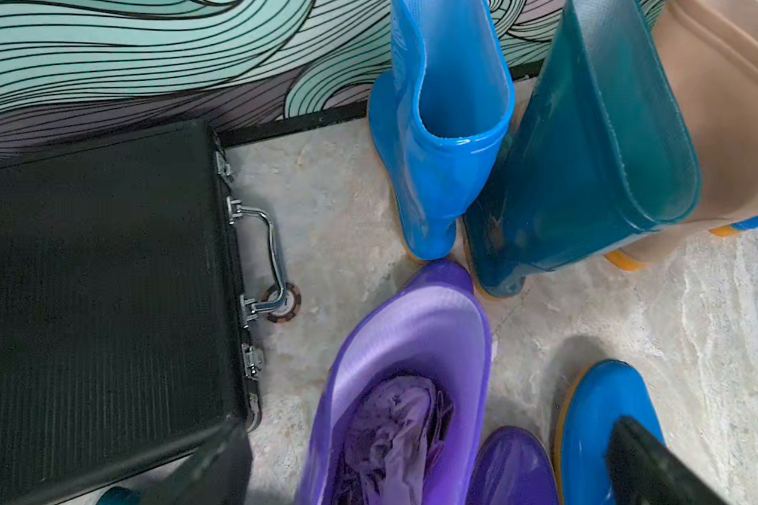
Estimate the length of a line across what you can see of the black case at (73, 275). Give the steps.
Actual size ~ 29.2 cm
Endpoints: (56, 149), (103, 484)
Size in the image = sqrt((103 - 56)**2 + (484 - 149)**2) = 338 px
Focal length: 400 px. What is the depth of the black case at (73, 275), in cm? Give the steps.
Distance from the camera = focal length * actual size / size in the image = 400 * 29.2 / 338 = 34.6 cm
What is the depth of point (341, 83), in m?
0.523
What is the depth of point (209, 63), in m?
0.439
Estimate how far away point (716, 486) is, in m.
0.391
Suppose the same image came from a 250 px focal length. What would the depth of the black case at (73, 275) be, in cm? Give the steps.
Distance from the camera = focal length * actual size / size in the image = 250 * 29.2 / 338 = 21.6 cm
